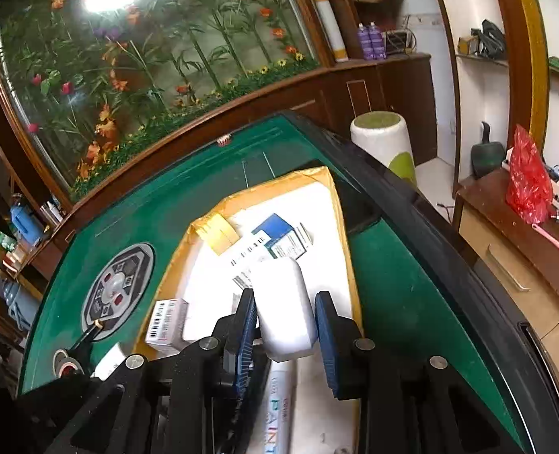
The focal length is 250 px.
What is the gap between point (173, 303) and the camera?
201mm

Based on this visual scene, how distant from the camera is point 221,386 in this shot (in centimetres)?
6.4

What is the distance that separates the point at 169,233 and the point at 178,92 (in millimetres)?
1097

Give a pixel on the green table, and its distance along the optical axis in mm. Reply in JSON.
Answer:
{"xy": [401, 282], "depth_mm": 182}

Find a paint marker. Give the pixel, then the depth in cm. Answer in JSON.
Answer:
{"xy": [274, 431], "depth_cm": 11.2}

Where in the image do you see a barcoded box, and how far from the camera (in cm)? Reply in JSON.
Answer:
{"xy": [165, 324], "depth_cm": 18.6}

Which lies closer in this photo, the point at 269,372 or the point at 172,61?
the point at 269,372

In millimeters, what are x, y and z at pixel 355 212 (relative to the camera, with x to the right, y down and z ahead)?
(80, -16, 255)

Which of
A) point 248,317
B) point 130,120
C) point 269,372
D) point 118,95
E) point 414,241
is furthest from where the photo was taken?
point 130,120

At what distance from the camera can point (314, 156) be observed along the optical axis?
0.384 m

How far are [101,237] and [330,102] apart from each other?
1.242 m

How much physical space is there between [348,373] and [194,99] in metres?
1.383

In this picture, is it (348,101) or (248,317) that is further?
(348,101)

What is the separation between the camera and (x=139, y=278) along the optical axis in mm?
319

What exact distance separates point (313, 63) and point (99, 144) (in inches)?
50.04

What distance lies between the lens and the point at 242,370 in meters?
0.071

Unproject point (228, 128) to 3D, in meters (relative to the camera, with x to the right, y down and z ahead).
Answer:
(-0.267, -0.513, 1.205)

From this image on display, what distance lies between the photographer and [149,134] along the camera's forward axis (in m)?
1.187

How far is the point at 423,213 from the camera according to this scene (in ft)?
0.722

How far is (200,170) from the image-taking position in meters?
0.525

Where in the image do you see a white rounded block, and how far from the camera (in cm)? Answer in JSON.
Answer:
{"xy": [284, 308], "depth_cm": 10.5}
